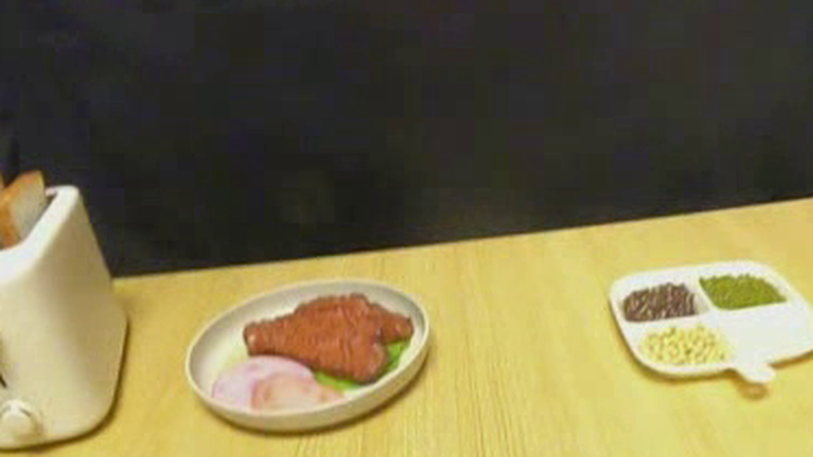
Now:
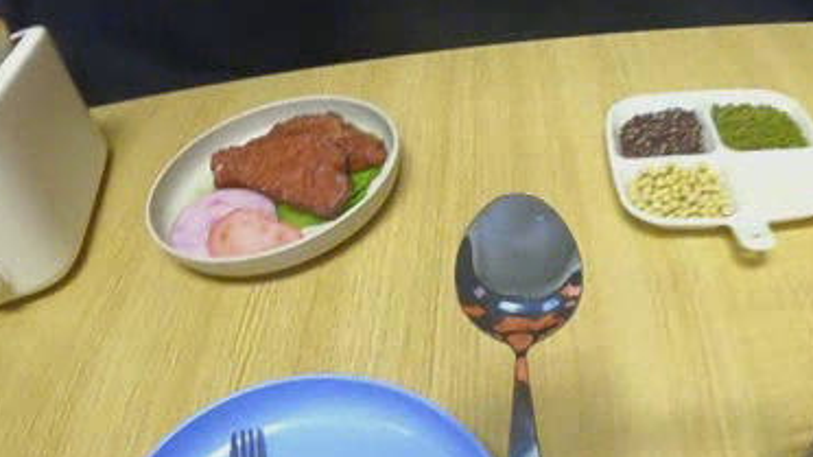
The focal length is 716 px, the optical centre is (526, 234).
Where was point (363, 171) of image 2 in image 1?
[395, 343]
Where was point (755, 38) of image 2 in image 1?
[723, 220]
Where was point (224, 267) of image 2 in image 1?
[270, 421]
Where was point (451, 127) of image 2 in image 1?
[466, 310]
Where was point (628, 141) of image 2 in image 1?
[631, 310]
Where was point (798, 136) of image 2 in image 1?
[777, 295]
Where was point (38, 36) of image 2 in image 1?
[71, 194]
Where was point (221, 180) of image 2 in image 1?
[255, 348]
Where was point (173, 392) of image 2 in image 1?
out of view
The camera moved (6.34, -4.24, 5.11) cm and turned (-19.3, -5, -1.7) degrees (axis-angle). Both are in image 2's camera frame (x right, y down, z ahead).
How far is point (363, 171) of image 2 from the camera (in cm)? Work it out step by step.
In image 1: (395, 343)
Lens distortion: too large to triangulate
Depth ≈ 51.3 cm
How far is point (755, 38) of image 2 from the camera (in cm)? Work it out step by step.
In image 1: (723, 220)
Lens distortion: too large to triangulate
Depth ≈ 64.5 cm
